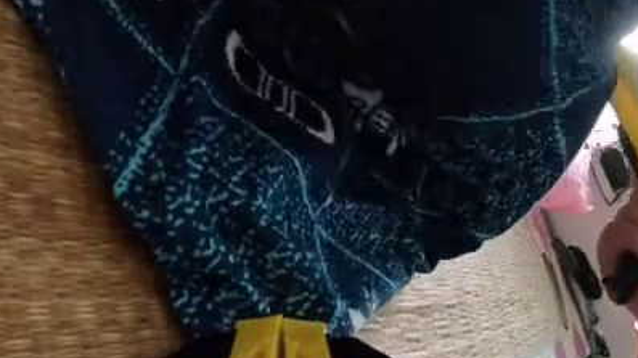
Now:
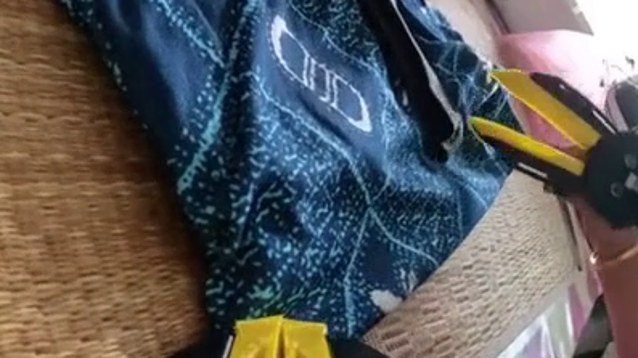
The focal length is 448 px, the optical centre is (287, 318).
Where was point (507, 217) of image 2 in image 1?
[490, 266]
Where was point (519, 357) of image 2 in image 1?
out of view
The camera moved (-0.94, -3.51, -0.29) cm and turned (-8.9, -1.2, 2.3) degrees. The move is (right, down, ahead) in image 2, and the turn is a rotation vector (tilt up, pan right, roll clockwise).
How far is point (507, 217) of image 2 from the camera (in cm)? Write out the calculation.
In image 1: (490, 266)
Lens distortion: too large to triangulate
Depth ≈ 56.3 cm
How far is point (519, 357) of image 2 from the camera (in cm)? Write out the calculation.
In image 1: out of view, so can't triangulate
Depth ≈ 48.8 cm
